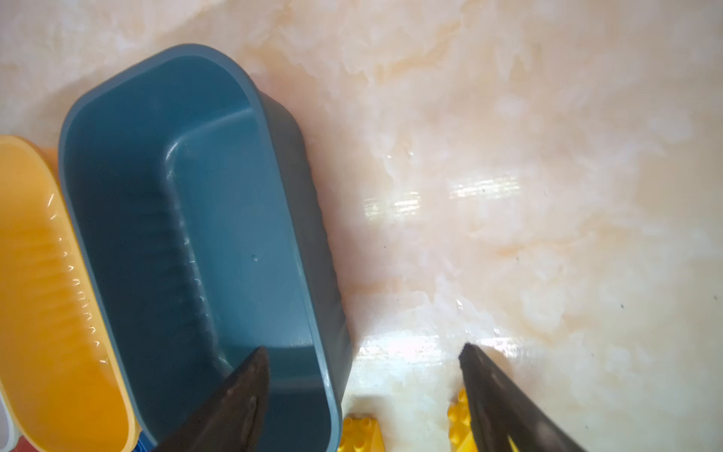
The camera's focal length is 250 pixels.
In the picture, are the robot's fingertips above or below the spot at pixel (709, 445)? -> above
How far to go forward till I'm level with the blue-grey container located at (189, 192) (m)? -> 0.147 metres
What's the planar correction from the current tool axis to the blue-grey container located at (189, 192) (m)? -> 0.151 metres left; 0.006 metres up
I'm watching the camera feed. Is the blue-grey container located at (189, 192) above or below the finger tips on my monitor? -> above
